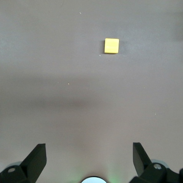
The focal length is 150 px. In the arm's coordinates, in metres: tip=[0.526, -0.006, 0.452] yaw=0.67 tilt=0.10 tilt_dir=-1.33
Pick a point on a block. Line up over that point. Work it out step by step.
Block: pixel (111, 46)
Where the gripper would land: (100, 83)
Offset right in the picture ≈ 0.045 m
Offset up in the picture ≈ 0.143 m
Picture right, in the arm's axes = (cos(yaw), sin(yaw)) = (cos(0.67), sin(0.67)) = (0.784, 0.621)
Picture up, in the arm's axes = (-sin(yaw), cos(yaw)) = (-0.621, 0.784)
Move = offset right × picture right + offset up × picture up = 0.045 × (0.784, 0.621) + 0.143 × (-0.621, 0.784) = (-0.054, 0.140) m
New position = tip + move = (0.526, -0.006) + (-0.054, 0.140) = (0.472, 0.134) m
Distance to move = √((-0.054)² + 0.140²) = 0.150 m
Lined up already (within 0.02 m)? 0.150 ≥ 0.02, so no
